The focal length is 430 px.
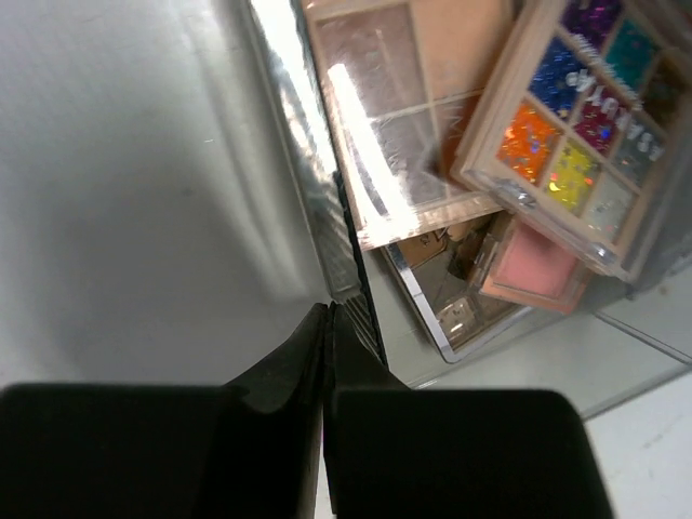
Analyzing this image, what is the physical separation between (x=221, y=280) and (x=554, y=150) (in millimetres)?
110

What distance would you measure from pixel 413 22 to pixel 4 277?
0.136 meters

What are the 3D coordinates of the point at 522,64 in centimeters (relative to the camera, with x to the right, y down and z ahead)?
(4.5, -5.1, 10.6)

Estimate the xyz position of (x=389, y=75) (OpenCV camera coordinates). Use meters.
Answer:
(0.011, -0.049, 0.109)

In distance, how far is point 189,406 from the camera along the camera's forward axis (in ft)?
0.107

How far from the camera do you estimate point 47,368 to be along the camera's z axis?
13.6cm

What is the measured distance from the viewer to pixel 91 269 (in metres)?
0.130

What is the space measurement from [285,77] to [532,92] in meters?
0.063

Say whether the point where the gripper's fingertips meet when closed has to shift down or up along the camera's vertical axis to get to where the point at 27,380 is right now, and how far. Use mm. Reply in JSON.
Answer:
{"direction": "down", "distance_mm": 20}

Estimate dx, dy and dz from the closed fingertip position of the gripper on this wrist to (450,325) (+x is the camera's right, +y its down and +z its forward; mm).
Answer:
(48, 7, 19)

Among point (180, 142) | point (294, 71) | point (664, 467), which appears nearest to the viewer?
point (294, 71)

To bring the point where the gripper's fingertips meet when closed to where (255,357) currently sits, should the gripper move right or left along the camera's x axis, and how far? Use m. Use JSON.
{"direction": "left", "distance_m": 0.028}

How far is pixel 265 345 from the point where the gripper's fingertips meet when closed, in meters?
0.029

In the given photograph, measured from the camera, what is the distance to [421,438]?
0.102 ft

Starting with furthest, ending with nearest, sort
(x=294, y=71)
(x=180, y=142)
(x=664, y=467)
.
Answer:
1. (x=664, y=467)
2. (x=180, y=142)
3. (x=294, y=71)

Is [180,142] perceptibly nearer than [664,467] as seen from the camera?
Yes

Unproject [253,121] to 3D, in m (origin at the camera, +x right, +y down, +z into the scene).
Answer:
(-0.029, -0.045, 0.131)

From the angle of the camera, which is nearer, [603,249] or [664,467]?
[603,249]

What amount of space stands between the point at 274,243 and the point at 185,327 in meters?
0.042

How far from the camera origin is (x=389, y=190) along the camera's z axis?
11.6 centimetres

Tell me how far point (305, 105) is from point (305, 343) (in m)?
0.060

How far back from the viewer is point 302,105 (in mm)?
107

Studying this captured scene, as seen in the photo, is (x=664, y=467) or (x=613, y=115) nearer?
(x=613, y=115)

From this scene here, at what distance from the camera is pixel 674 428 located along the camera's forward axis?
0.273 meters

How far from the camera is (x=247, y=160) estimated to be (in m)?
0.134

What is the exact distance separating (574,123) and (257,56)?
0.092 meters

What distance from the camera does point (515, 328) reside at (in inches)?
7.70
